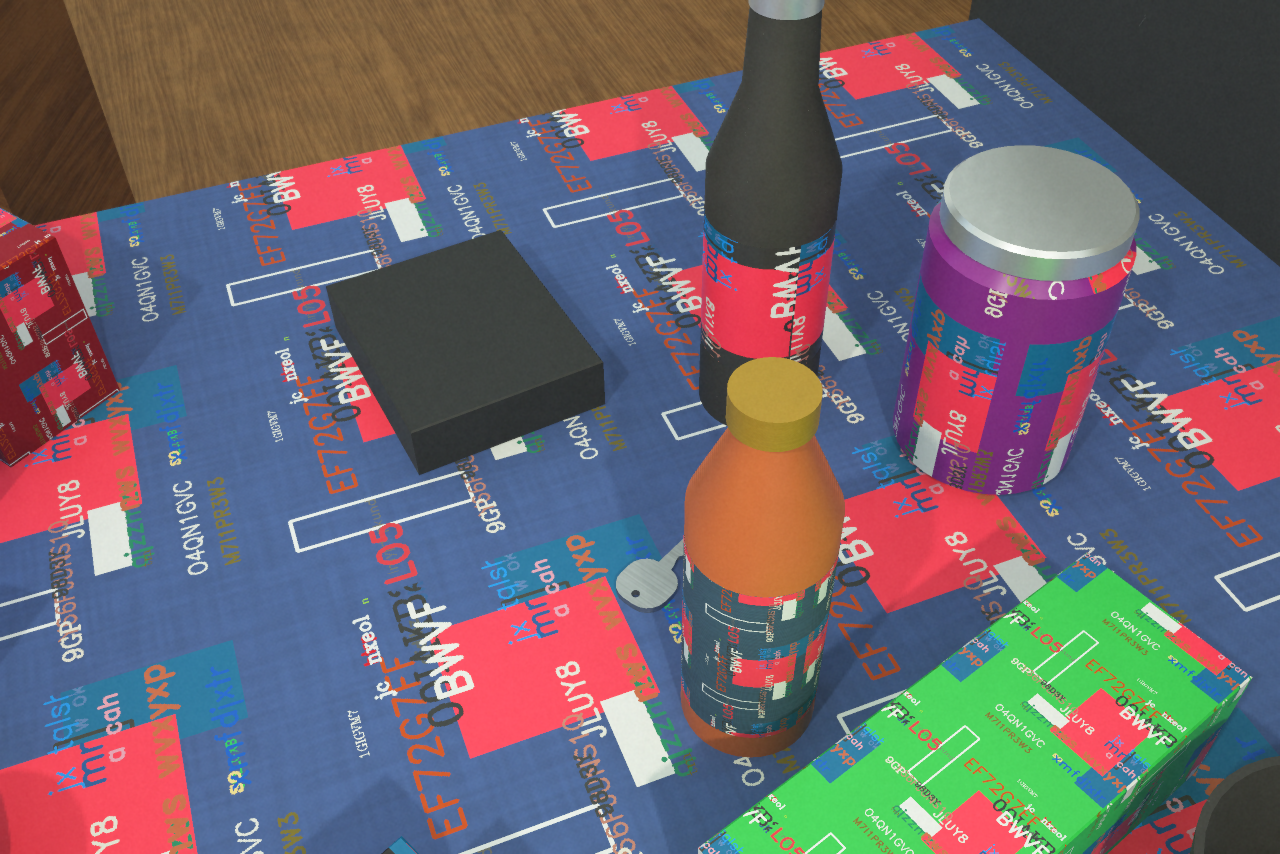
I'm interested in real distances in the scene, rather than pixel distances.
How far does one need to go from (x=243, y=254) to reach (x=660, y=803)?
1.390 feet

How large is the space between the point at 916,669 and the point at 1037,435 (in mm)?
121

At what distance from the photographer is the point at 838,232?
29.40 inches

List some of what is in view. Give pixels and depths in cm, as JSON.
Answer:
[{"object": "box", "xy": [465, 349], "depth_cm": 63.2}, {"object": "jar", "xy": [1012, 316], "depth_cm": 51.8}]

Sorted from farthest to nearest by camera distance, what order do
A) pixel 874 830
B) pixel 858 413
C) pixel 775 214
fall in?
pixel 858 413 > pixel 775 214 > pixel 874 830

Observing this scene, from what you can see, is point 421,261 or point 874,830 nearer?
point 874,830

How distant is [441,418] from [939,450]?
23.4cm

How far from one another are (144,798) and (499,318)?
281 mm

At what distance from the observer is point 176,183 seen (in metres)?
2.37

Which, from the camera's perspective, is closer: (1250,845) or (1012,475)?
(1250,845)

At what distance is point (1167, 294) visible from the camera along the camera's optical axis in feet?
2.31

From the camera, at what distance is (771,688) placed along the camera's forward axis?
470 mm

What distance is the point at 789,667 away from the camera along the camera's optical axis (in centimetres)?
46.4

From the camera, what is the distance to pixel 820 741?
1.673 feet

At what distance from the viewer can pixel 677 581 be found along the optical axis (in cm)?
56.3

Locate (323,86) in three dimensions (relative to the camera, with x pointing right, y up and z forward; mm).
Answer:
(-654, 703, 2609)

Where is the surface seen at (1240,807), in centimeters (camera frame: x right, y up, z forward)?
(19.9, -12.6, 41.9)

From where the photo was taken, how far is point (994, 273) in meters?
0.51
